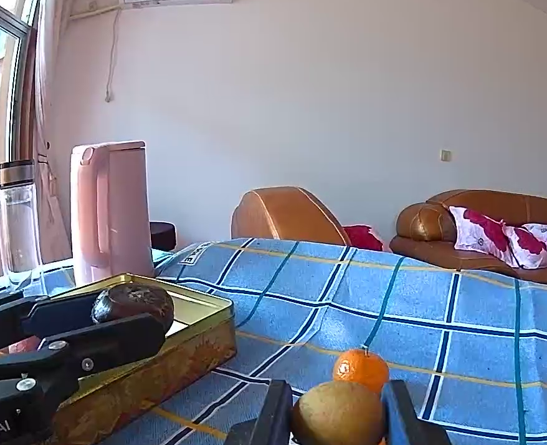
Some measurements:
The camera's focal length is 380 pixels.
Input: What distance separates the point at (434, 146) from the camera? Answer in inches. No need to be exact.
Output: 109 in
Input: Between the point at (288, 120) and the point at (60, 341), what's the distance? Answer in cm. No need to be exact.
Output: 261 cm
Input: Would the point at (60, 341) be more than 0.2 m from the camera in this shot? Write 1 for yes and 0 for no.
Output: 0
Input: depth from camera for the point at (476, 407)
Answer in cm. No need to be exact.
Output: 25 cm
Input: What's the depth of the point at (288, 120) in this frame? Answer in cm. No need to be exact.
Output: 262 cm
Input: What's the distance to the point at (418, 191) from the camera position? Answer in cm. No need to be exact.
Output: 281 cm
